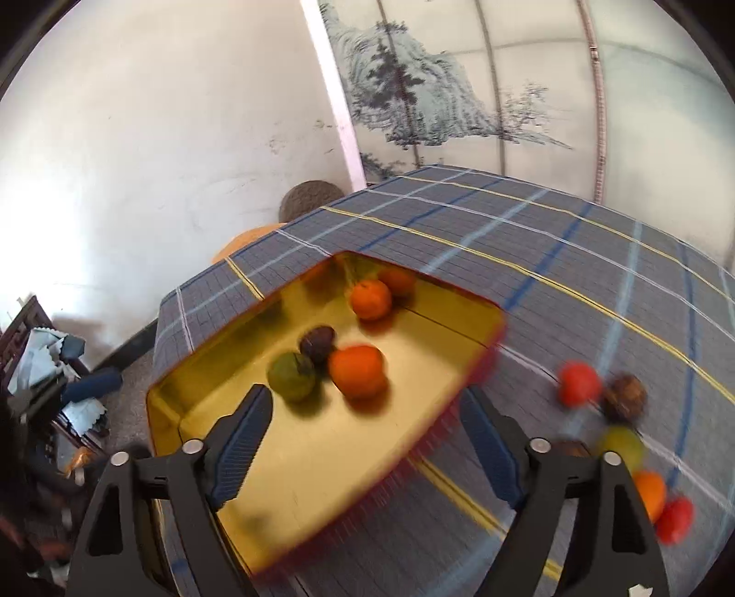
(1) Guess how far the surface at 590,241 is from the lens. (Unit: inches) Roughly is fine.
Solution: The camera is 11 inches from the surface at 590,241.
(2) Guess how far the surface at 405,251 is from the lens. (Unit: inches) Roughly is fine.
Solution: The camera is 14 inches from the surface at 405,251.
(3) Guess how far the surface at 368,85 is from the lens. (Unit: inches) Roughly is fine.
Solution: The camera is 46 inches from the surface at 368,85.
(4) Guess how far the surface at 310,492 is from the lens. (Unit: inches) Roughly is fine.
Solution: The camera is 6 inches from the surface at 310,492.
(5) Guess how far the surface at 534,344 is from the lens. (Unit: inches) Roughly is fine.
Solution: The camera is 8 inches from the surface at 534,344.
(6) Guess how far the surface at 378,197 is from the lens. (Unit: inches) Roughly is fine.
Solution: The camera is 21 inches from the surface at 378,197.
